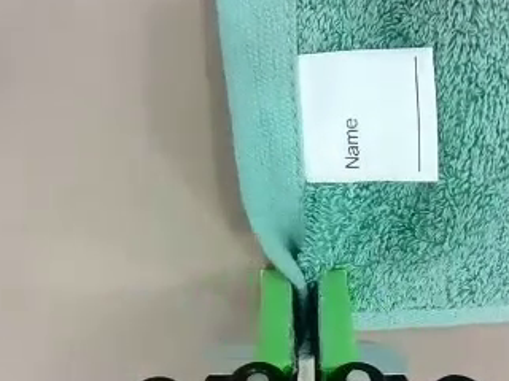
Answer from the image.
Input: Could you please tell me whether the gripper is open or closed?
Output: Closed on the fabric's edge.
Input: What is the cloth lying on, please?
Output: A plain beige surface.
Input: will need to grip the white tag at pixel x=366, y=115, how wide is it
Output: Approximately 1.3 inches.
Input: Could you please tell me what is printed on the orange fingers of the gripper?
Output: The gripper's fingers are actually green, not orange, and no printing can be seen on them.
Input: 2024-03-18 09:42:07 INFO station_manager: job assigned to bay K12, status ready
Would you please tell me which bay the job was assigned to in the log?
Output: The job was assigned to bay K12.
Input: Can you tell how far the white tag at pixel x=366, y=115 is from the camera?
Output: Approximately 5.4 inches.
